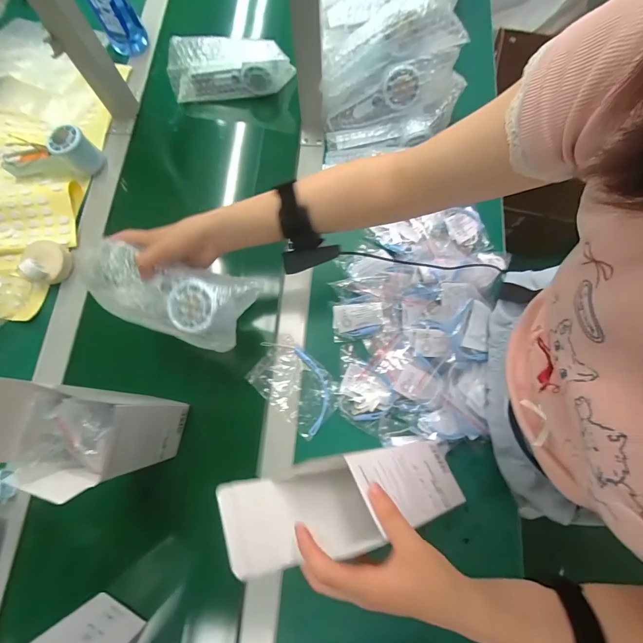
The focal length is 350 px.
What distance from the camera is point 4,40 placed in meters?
0.651

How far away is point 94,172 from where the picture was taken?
22.97 inches

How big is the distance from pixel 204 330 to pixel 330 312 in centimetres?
20.0

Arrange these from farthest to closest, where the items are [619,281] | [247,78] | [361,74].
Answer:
[247,78] → [361,74] → [619,281]

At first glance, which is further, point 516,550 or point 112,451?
point 516,550

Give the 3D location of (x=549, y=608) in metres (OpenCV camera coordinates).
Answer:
(0.169, 0.213, 0.258)

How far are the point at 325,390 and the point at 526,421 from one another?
0.812 ft

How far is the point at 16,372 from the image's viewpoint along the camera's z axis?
20.06 inches

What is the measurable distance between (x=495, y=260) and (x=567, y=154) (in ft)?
1.161

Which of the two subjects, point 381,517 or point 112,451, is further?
point 112,451

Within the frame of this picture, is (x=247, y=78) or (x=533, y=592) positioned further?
(x=247, y=78)

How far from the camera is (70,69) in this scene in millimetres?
576

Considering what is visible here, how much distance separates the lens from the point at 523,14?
47.53 inches

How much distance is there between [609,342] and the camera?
0.192m

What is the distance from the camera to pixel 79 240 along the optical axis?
55.6cm

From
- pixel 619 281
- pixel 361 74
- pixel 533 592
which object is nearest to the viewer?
pixel 619 281

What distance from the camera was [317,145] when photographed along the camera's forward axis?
0.599 metres

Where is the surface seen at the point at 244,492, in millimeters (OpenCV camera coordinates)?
(-67, 149, 302)

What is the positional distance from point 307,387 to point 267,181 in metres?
0.544

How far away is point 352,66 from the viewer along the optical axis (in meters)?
0.504

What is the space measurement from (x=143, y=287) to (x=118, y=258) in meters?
0.050

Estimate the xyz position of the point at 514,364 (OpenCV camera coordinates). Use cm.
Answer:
(19.3, 4.3, 34.9)

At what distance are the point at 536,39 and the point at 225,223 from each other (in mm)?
1343
